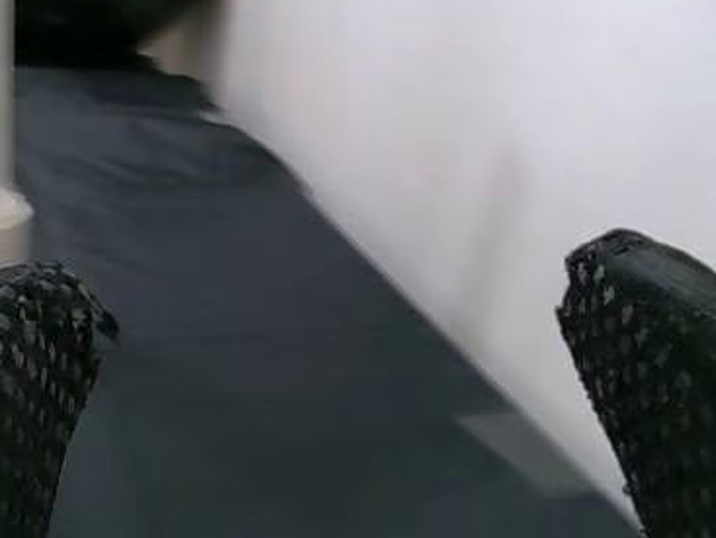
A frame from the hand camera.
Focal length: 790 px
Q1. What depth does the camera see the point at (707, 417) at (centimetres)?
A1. 7.6 cm.

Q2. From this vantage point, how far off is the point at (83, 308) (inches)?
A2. 3.6 in.

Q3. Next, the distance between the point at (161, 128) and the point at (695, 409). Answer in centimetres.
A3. 72.8 cm.

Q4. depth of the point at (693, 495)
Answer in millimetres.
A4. 79 mm.

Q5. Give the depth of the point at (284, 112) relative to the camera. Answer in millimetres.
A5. 746 mm.

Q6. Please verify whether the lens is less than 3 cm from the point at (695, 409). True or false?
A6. False.

